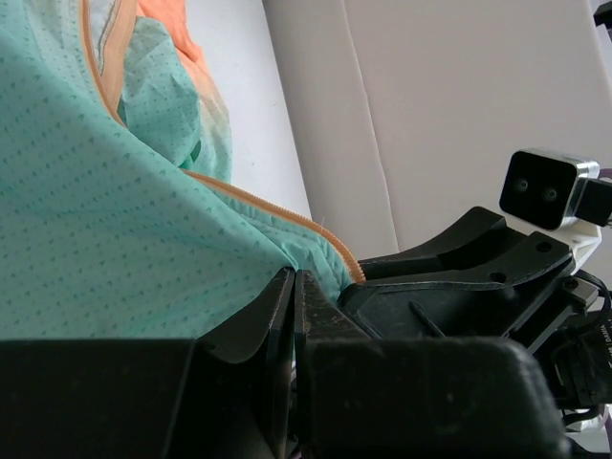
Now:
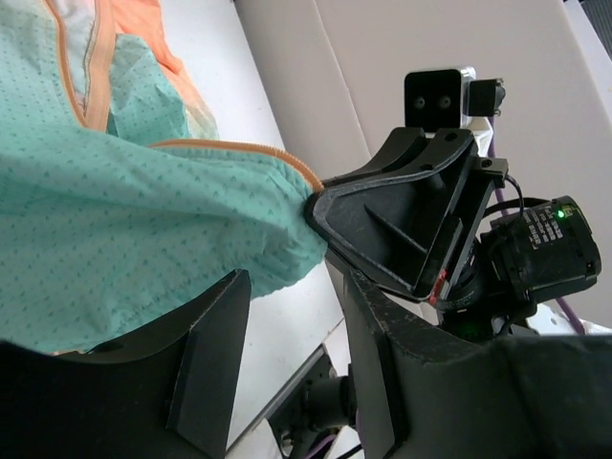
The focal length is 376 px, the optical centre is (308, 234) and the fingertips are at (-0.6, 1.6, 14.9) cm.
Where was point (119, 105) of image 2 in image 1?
[131, 92]
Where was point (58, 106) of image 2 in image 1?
[83, 84]
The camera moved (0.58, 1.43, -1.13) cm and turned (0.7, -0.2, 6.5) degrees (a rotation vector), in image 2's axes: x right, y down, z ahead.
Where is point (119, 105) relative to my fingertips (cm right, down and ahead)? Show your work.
Same point in image 1: (131, 92)
Lens distortion: small
Corrected for the turn = (131, 92) rotated by (-0.7, 0.2, -6.5) degrees = (119, 118)
Shift in y = 118 − 105 = 13 px
Pixels from centre = 118 − 234 = -116 px
Depth = (focal length × move down − pixels from centre × move ahead) ÷ shift = (376 × 1.43 − (-116) × (-1.13)) ÷ 13 = (537.68 − 131.08) ÷ 13 = 406.6 ÷ 13 = 31.3 cm
Right of the camera ≈ -16.0 cm
Down from the camera ≈ -10.9 cm
Offset = (right, down, depth) − fingertips = (-16.0, -10.9, 31.3) − (-0.6, 1.6, 14.9) = (-15.4, -12.5, 16.4) cm
Would the fingertips close on that exact spot? no
